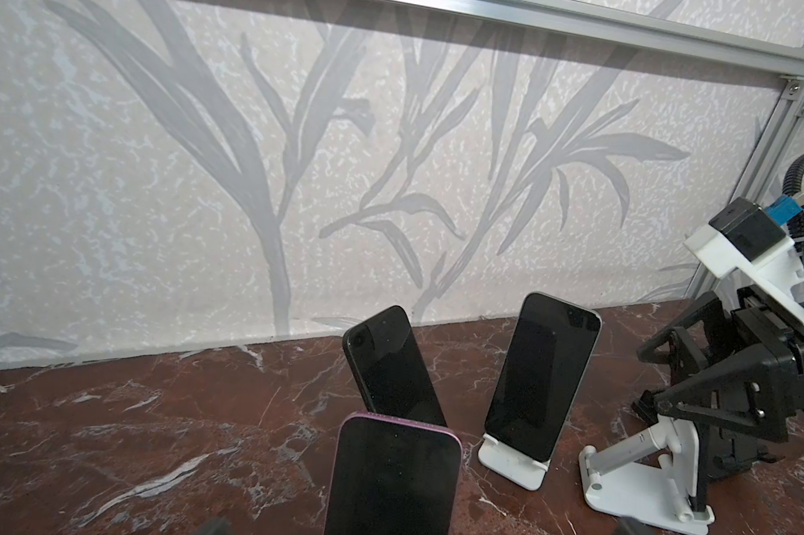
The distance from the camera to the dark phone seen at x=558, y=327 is 14.1 inches.
